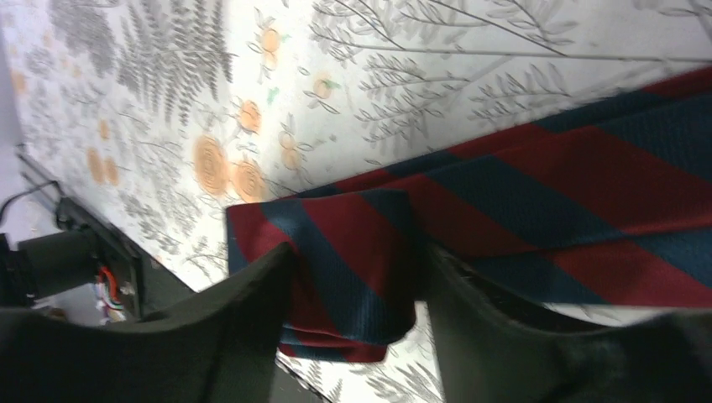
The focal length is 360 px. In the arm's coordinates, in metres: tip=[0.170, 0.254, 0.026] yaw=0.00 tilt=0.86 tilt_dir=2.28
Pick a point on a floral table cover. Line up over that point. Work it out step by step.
Floral table cover: at (203, 105)
Spot straight below the gripper: (357, 250)
Error right in the image: about -0.138 m
Error up in the image: about 0.060 m
Image right, in the arm's axes = (cos(yaw), sin(yaw)) = (cos(0.00), sin(0.00)) = (1.000, 0.000)
Image up, in the arm's axes = (-sin(yaw), cos(yaw)) = (0.000, 1.000)
Move = error right * image right + error up * image up = -0.138 * (1.000, 0.000) + 0.060 * (0.000, 1.000) = (-0.138, 0.060) m
New position = tip + move = (0.170, 0.254) + (-0.138, 0.060) = (0.032, 0.314) m
Distance to move = sqrt((-0.138)^2 + 0.060^2) = 0.150 m
Lined up to begin with (within 0.02 m)? 0.150 >= 0.02, so no
